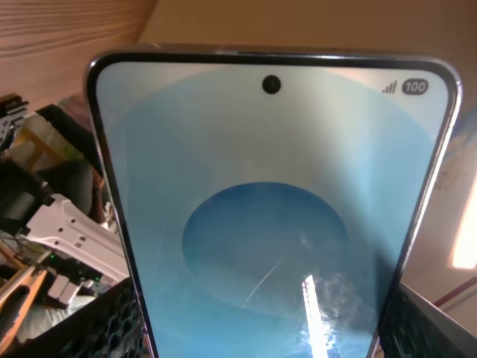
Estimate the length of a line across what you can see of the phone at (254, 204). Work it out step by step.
Physical size: about 7.1 cm
Edge pixels: (113, 204), (424, 204)
Size in pixels = 424 - 113 = 311 px
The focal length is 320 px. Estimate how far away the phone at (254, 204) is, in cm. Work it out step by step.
Distance from the camera = focal length * physical size / size in pixels = 320 * 7.1 / 311 = 7.3 cm
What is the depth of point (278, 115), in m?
0.065
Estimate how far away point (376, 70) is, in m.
0.060
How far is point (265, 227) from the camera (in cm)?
7.7
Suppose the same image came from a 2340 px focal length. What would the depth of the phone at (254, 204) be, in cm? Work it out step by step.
Distance from the camera = focal length * physical size / size in pixels = 2340 * 7.1 / 311 = 53.4 cm
